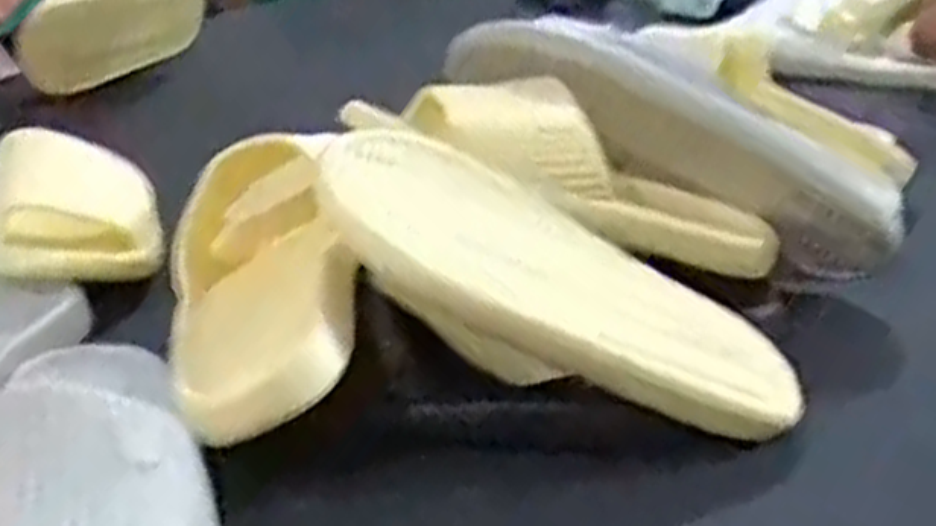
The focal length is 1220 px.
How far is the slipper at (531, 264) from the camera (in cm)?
57.1
